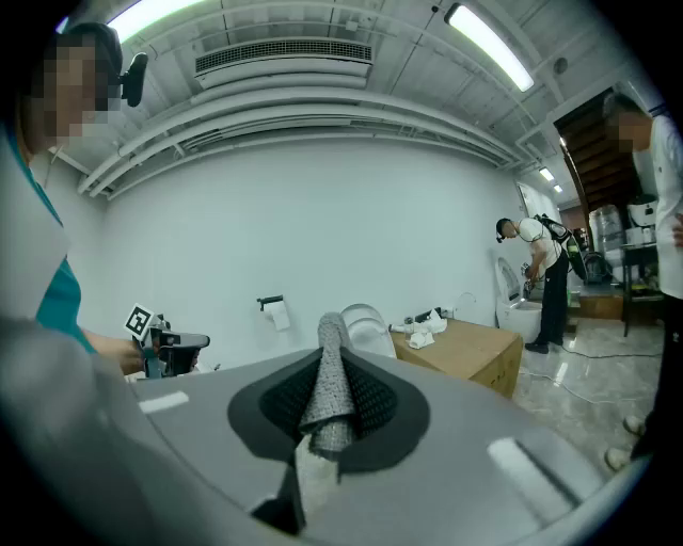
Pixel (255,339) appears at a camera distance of 110 cm.
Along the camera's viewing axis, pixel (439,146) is 167 cm out.
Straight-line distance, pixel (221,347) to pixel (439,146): 330 cm.
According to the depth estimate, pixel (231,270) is 110 cm from the camera.
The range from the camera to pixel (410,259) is 139 cm.
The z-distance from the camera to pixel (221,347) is 104 cm.
